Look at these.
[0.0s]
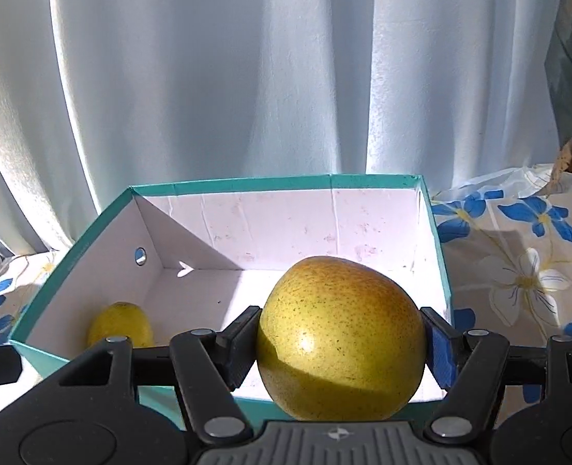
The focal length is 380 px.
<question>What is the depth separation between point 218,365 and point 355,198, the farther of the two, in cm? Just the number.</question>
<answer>23.2</answer>
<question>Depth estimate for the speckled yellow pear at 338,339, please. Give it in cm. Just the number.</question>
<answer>9.9</answer>
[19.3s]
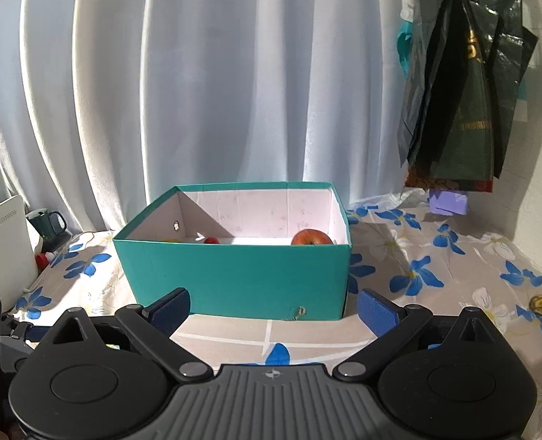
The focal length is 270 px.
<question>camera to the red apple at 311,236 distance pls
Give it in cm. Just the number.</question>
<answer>38.7</answer>
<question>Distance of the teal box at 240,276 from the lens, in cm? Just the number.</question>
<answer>28.7</answer>
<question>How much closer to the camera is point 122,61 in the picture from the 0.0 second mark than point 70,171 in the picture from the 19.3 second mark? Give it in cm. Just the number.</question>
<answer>14.1</answer>
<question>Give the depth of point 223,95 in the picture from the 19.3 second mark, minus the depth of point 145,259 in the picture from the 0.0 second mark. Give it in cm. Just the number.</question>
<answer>8.5</answer>
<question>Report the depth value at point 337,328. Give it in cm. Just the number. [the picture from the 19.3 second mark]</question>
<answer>29.4</answer>
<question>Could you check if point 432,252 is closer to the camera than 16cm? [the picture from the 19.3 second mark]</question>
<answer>no</answer>
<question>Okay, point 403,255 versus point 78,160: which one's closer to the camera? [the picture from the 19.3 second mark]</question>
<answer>point 403,255</answer>
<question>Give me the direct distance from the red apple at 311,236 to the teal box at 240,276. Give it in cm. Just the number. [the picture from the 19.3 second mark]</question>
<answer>14.0</answer>
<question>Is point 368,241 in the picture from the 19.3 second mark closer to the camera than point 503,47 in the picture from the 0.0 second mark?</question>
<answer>no</answer>
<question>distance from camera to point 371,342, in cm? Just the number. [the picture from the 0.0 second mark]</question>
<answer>9.9</answer>
